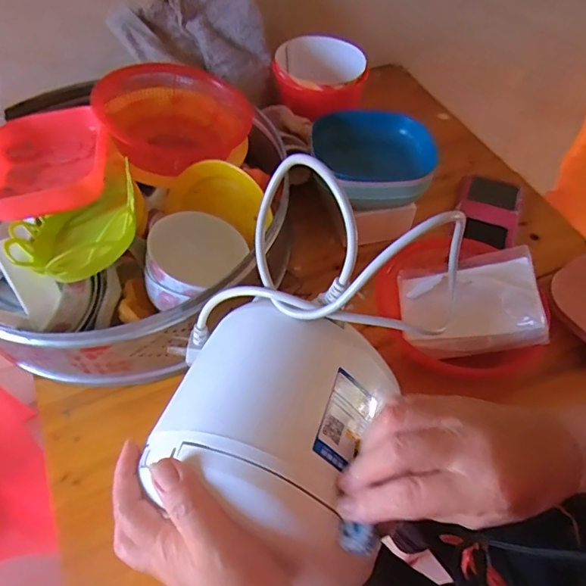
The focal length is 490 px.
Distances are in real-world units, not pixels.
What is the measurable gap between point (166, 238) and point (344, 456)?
26.3 centimetres

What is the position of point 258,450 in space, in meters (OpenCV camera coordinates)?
(-0.021, 0.094, 0.295)

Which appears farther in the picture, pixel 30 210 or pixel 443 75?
pixel 443 75

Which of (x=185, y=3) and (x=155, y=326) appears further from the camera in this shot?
(x=185, y=3)

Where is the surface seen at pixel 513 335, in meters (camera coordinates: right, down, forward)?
(0.209, 0.040, 0.468)

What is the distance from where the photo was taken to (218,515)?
0.917 ft

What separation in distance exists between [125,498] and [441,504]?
0.635 ft

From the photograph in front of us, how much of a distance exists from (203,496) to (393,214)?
422mm

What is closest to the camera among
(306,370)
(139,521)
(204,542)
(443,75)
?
(204,542)

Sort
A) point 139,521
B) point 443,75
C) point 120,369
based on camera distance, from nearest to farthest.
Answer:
point 139,521, point 120,369, point 443,75

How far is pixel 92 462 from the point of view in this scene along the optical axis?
0.48m

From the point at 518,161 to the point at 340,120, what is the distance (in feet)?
3.86

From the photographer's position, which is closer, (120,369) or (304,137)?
(120,369)

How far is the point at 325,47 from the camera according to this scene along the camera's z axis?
2.352 feet

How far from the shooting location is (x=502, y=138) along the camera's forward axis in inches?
58.36

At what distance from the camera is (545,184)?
5.369ft

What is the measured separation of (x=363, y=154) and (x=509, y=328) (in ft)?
0.91

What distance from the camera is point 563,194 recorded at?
1.19 meters

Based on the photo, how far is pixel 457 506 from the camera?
26.5 cm

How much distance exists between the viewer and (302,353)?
346 mm

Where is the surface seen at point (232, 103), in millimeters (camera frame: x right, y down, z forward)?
(-78, -242, 629)

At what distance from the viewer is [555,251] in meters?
0.65

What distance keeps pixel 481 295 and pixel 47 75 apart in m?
0.65
